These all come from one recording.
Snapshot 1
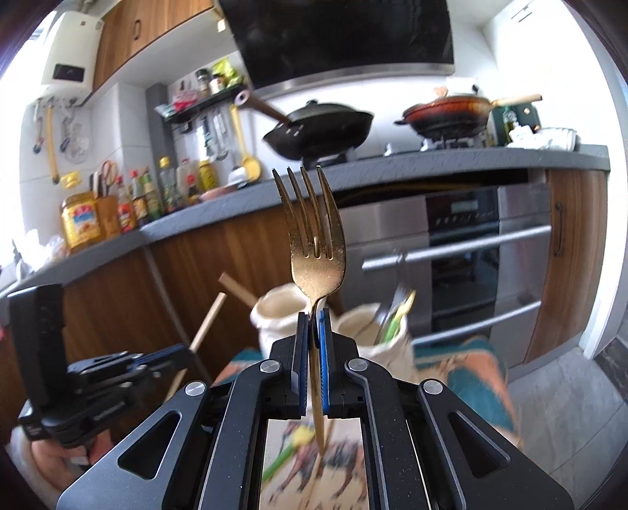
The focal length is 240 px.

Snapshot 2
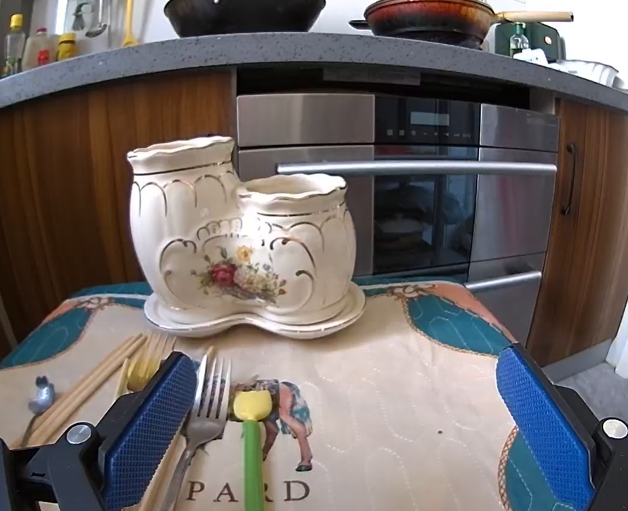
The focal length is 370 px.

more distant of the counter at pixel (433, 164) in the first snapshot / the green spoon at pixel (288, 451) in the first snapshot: the counter
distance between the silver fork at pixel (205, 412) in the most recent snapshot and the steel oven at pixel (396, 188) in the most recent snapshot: 0.449 metres
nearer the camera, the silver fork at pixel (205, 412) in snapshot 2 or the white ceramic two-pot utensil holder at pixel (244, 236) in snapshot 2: the silver fork
